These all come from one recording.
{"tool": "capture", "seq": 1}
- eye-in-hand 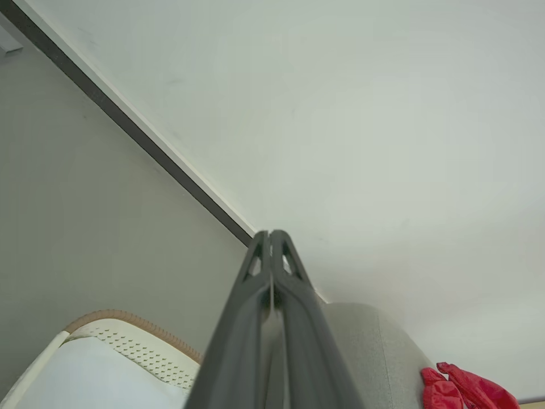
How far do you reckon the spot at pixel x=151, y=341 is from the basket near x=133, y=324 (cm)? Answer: ~4.7 centimetres
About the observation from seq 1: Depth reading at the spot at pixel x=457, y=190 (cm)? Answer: ~68.5 centimetres
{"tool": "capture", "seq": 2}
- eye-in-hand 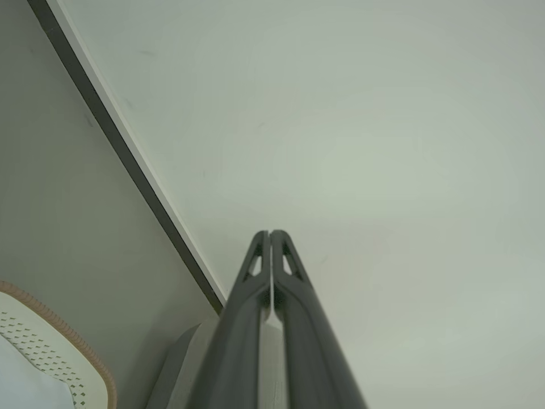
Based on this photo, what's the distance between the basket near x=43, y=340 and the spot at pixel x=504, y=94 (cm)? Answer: ~88.1 centimetres
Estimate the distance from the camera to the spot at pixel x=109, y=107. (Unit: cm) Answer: ~62.4 centimetres
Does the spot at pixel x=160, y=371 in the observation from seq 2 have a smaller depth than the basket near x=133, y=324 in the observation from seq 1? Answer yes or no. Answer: no
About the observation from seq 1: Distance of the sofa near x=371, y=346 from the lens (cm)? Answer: ~56.2 centimetres
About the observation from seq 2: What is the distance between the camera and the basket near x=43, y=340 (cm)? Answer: ~33.7 centimetres
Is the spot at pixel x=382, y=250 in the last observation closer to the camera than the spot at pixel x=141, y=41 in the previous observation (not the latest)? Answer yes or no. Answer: no
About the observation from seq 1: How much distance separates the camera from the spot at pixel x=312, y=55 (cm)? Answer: ~55.4 centimetres
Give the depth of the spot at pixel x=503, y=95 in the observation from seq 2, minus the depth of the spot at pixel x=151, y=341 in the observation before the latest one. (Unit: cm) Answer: 16.9 centimetres
